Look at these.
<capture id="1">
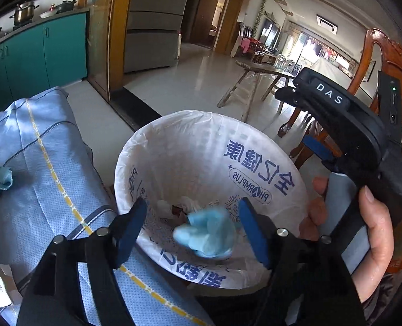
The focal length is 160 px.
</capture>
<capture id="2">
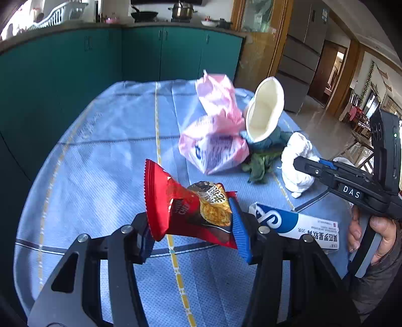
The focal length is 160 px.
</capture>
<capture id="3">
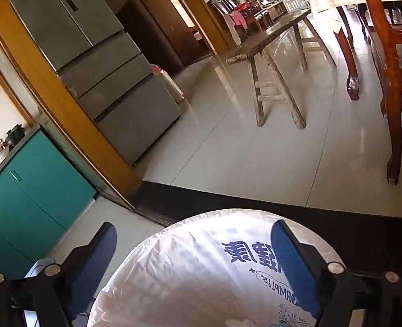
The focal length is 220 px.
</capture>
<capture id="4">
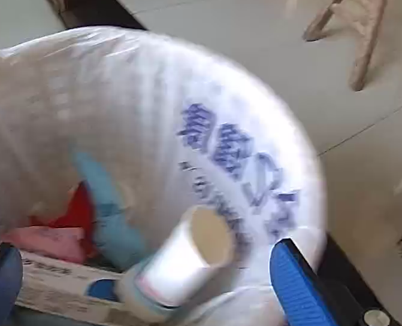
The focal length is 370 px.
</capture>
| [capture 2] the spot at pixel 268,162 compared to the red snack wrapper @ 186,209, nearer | the red snack wrapper @ 186,209 |
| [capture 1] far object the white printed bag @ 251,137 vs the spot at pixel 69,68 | the spot at pixel 69,68 |
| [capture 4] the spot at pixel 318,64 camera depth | 117.1 cm |
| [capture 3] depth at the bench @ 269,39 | 91.7 cm |
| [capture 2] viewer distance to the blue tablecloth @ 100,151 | 19.4 cm |
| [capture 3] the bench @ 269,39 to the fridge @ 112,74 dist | 122.5 cm |
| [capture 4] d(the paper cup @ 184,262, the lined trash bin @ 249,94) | 13.1 cm |
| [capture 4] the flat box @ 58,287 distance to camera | 25.3 cm |
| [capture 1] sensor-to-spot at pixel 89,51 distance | 95.0 cm |
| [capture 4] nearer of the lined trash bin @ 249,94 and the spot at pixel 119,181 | the lined trash bin @ 249,94 |
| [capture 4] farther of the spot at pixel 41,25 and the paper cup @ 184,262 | the spot at pixel 41,25 |
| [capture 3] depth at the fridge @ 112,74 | 156.4 cm |
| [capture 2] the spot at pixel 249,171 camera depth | 20.3 cm |
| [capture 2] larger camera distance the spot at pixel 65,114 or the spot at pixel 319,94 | the spot at pixel 319,94 |
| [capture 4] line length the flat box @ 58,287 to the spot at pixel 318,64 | 113.0 cm |
